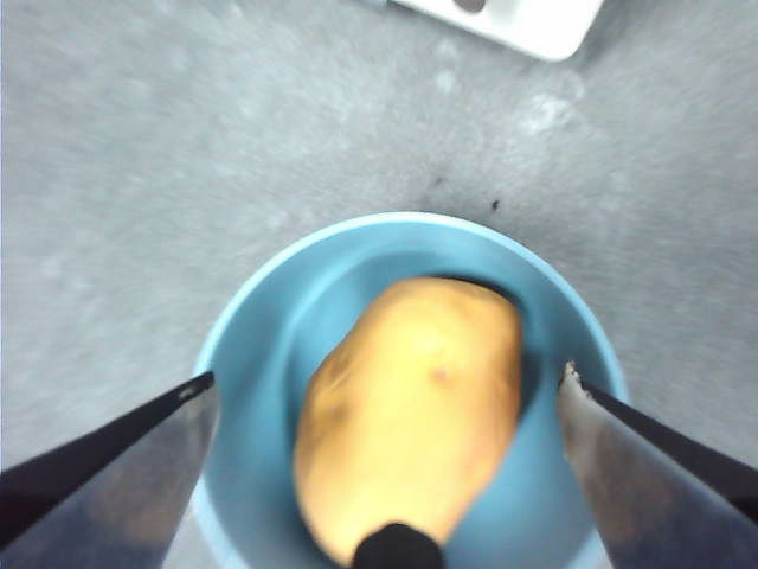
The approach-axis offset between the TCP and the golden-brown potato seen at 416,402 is 0.009 m.
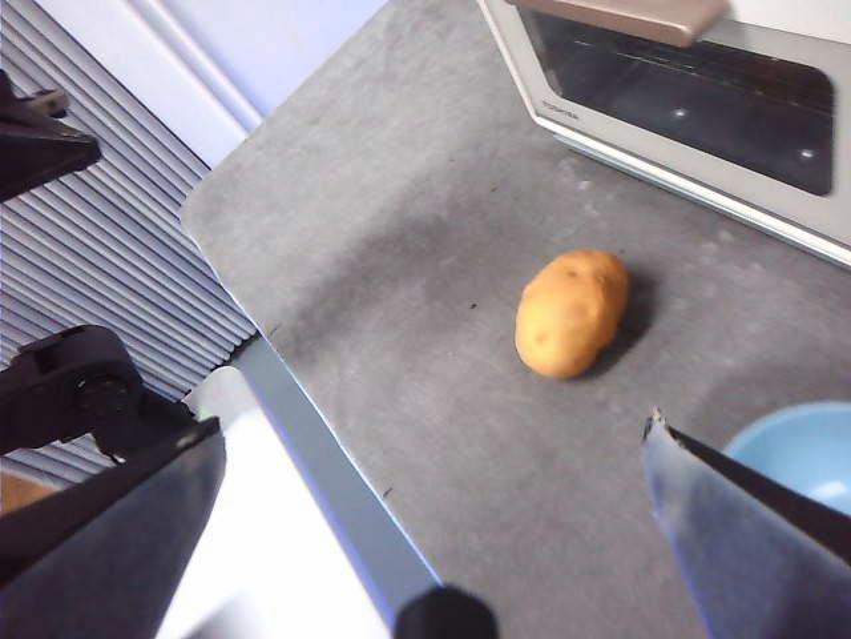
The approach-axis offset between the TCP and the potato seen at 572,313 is 0.241 m.
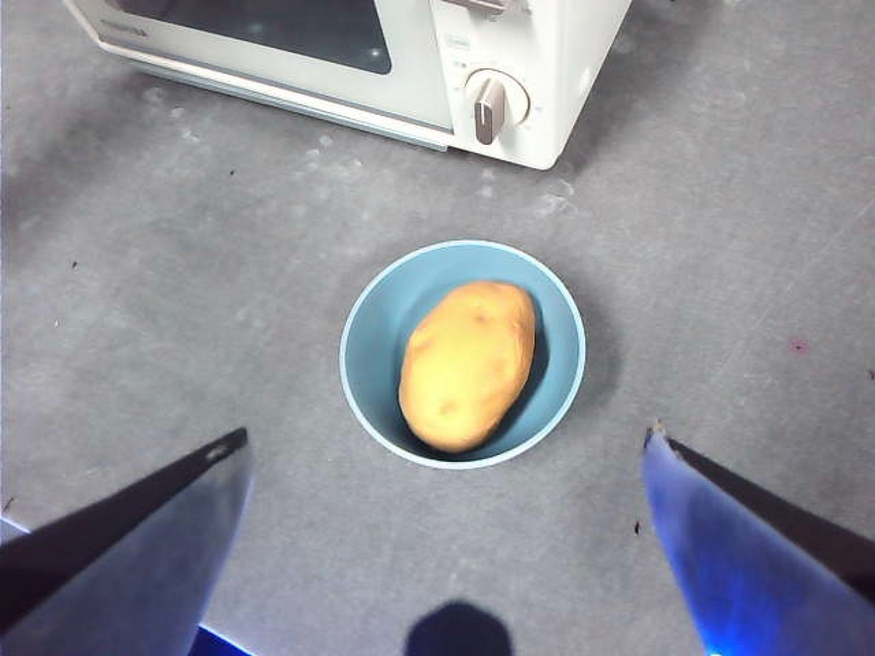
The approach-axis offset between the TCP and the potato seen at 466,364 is 0.153 m.
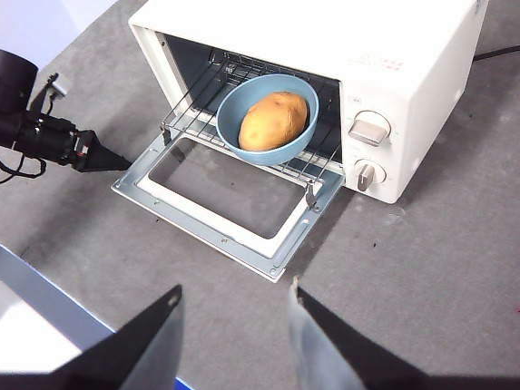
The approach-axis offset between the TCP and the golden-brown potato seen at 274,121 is 0.354 m.
